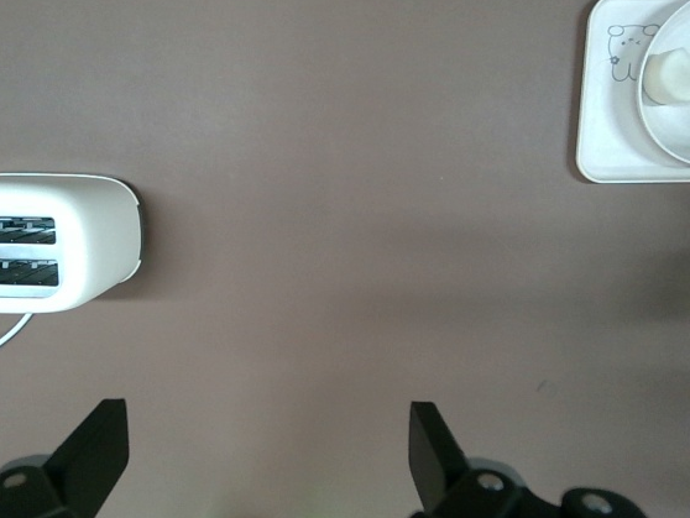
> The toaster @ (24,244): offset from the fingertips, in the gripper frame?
Left: 25.8 centimetres, up: 4.0 centimetres, forward: 30.6 centimetres
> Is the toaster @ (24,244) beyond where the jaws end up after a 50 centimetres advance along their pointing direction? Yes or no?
No
